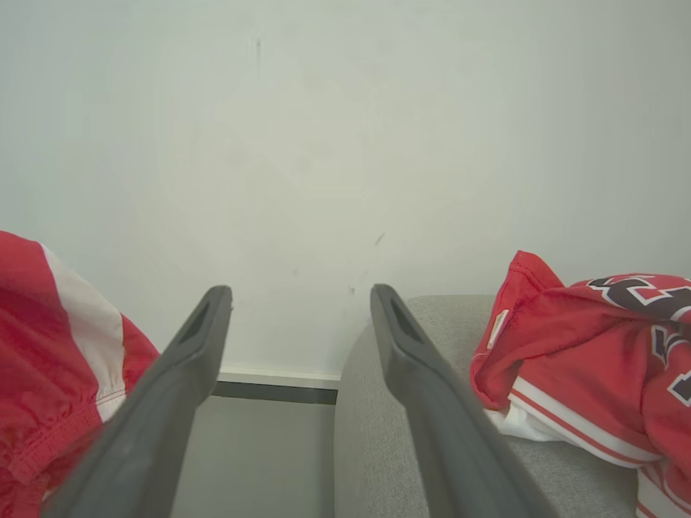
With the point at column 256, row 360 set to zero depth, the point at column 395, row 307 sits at -50.0cm.
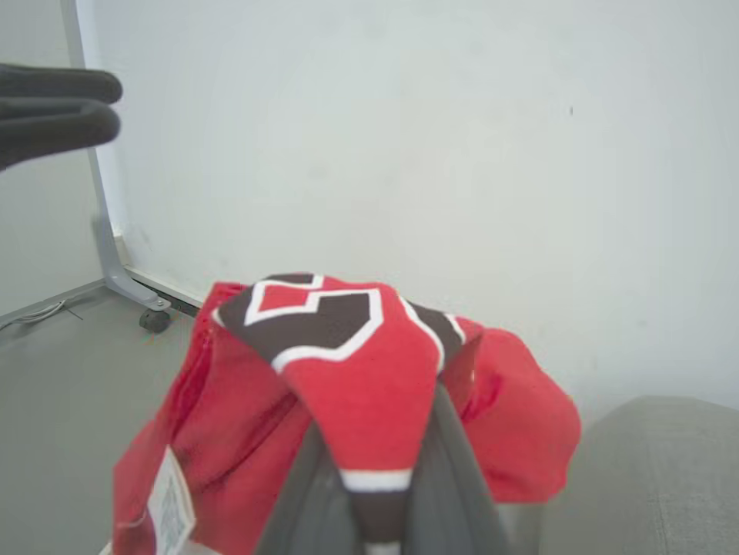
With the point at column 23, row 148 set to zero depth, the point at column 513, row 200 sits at 41.1cm.
